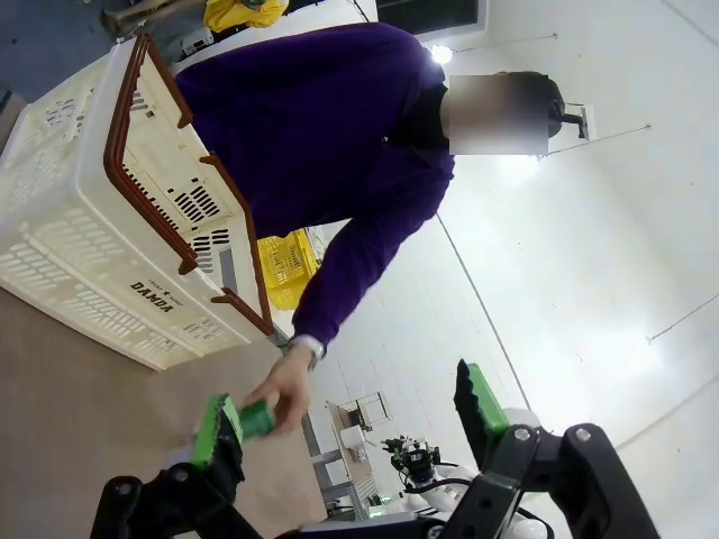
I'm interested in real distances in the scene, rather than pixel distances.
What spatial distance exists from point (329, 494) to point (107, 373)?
2.755 metres

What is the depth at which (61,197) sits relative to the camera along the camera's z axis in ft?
0.849

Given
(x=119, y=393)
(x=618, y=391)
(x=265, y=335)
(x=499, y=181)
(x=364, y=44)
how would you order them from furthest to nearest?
(x=499, y=181)
(x=618, y=391)
(x=364, y=44)
(x=265, y=335)
(x=119, y=393)

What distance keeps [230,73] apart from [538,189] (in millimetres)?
4536

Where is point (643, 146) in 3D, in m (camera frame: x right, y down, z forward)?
(3.218, -1.478, 3.680)

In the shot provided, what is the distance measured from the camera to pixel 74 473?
31.9 cm

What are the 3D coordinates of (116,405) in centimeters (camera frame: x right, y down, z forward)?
(-31.6, 16.8, 44.5)

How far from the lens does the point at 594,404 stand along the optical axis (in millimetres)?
3608

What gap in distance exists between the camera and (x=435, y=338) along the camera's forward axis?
14.512 ft

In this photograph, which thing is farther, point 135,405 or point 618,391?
point 618,391

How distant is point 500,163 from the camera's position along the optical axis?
482.7 cm

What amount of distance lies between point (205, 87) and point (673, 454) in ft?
16.114

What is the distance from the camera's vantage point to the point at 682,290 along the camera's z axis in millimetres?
3591

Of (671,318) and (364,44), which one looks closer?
(364,44)

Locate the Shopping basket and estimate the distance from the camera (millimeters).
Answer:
(102, 212), 284 millimeters

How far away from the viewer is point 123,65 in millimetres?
326

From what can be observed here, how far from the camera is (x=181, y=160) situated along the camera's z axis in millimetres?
550

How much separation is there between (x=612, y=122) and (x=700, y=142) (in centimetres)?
127.3
